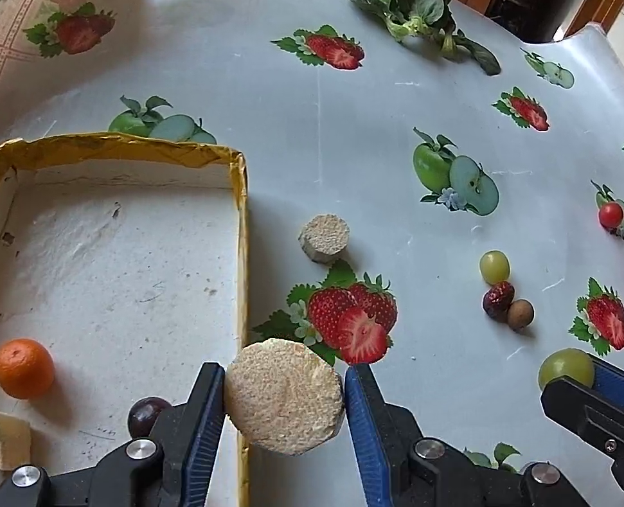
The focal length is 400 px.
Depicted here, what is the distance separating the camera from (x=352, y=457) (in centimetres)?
20.3

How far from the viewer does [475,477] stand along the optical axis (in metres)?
0.067

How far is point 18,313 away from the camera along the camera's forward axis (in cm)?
20.0

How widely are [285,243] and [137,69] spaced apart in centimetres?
21.0

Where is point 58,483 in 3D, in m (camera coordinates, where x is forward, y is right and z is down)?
(0.063, -0.056, 0.051)

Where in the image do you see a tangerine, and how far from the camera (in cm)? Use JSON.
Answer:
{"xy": [23, 368], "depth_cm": 16.0}

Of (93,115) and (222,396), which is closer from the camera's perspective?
(222,396)

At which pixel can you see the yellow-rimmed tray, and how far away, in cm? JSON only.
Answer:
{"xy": [241, 249], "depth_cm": 21.5}

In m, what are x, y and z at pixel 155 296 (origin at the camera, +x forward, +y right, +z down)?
(0.229, -0.096, 0.026)

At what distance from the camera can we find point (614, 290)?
0.310 m

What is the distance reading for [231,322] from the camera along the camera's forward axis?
0.230 meters

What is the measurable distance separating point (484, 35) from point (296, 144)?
38.3 centimetres

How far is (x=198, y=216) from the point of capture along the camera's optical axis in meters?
0.262

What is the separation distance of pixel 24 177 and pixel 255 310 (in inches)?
7.92

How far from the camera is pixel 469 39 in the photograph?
45.0 cm

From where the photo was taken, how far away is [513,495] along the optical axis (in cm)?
6.5

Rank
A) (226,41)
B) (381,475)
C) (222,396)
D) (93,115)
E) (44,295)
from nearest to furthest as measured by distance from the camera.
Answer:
(381,475) < (222,396) < (44,295) < (93,115) < (226,41)

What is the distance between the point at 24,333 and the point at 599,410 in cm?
30.1

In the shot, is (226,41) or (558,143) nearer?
(226,41)
